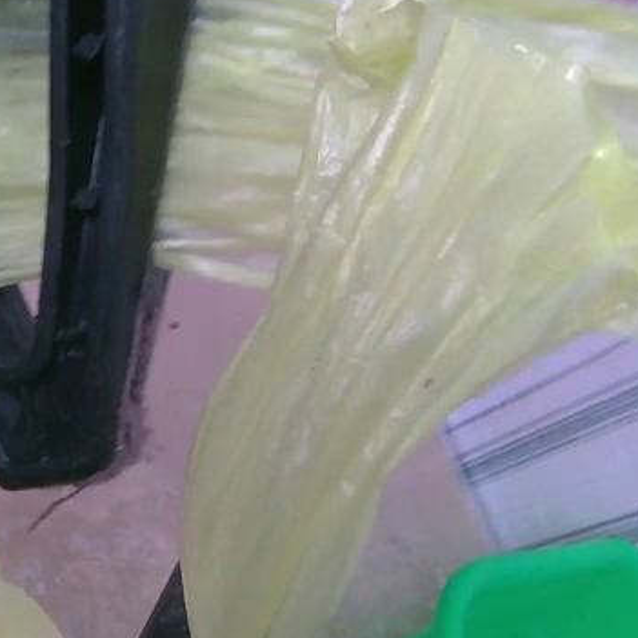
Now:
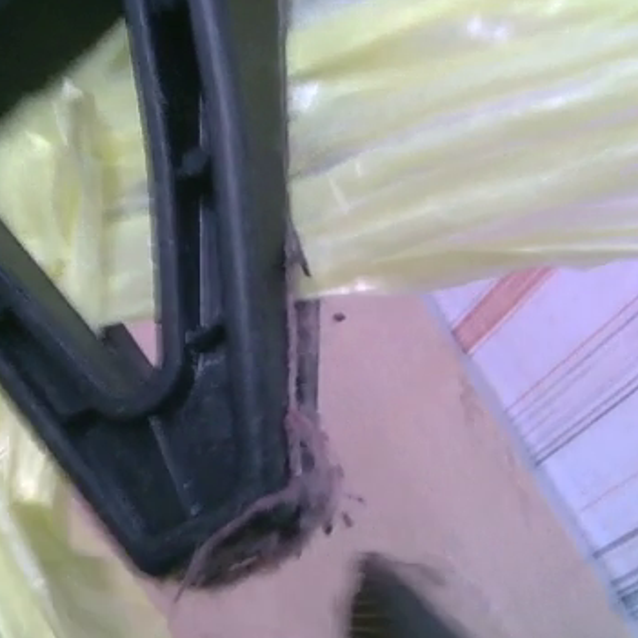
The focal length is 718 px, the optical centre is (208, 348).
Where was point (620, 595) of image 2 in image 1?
[463, 467]
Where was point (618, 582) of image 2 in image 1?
[464, 456]
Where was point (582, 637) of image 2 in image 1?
[426, 500]
